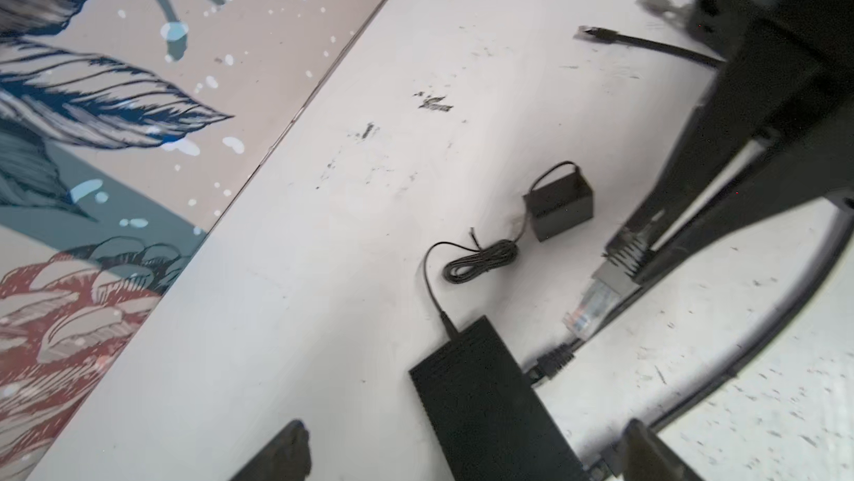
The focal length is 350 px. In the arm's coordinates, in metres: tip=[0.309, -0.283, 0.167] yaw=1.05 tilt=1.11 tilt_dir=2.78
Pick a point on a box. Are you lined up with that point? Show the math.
Box: at (503, 433)
Where the gripper would land, going straight down: (531, 471)
Gap right in the image ~ -0.014 m
Gap up in the image ~ 0.017 m
Image right, in the arm's axes = (cos(yaw), sin(yaw)) = (cos(1.05), sin(1.05)) = (0.498, 0.867)
Image up, in the arm's axes = (-sin(yaw), cos(yaw)) = (-0.867, 0.498)
Move = gap right * image right + gap up * image up = -0.014 * (0.498, 0.867) + 0.017 * (-0.867, 0.498) = (-0.022, -0.004) m
Target = tip + move = (0.309, -0.283) + (-0.022, -0.004) = (0.287, -0.287) m
Length of the move = sqrt((-0.022)**2 + (-0.004)**2) = 0.022 m
Lined up (within 0.02 m)? 0.022 >= 0.02, so no
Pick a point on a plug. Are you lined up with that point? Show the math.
Plug: at (591, 303)
Where the gripper would land, going straight down: (531, 471)
Gap right in the image ~ 0.043 m
Gap up in the image ~ 0.044 m
Image right, in the arm's axes = (cos(yaw), sin(yaw)) = (cos(1.05), sin(1.05)) = (0.498, 0.867)
Image up, in the arm's axes = (-sin(yaw), cos(yaw)) = (-0.867, 0.498)
Move = gap right * image right + gap up * image up = 0.043 * (0.498, 0.867) + 0.044 * (-0.867, 0.498) = (-0.017, 0.059) m
Target = tip + move = (0.309, -0.283) + (-0.017, 0.059) = (0.292, -0.224) m
Length of the move = sqrt((-0.017)**2 + 0.059**2) = 0.061 m
Lined up (within 0.02 m)? 0.061 >= 0.02, so no
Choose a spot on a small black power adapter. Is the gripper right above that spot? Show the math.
Small black power adapter: at (558, 205)
Where the gripper would land, going straight down: (531, 471)
Gap right in the image ~ 0.042 m
Gap up in the image ~ 0.156 m
Image right, in the arm's axes = (cos(yaw), sin(yaw)) = (cos(1.05), sin(1.05)) = (0.498, 0.867)
Image up, in the arm's axes = (-sin(yaw), cos(yaw)) = (-0.867, 0.498)
Move = gap right * image right + gap up * image up = 0.042 * (0.498, 0.867) + 0.156 * (-0.867, 0.498) = (-0.114, 0.114) m
Target = tip + move = (0.309, -0.283) + (-0.114, 0.114) = (0.195, -0.169) m
Length of the move = sqrt((-0.114)**2 + 0.114**2) = 0.161 m
Lined up (within 0.02 m)? 0.161 >= 0.02, so no
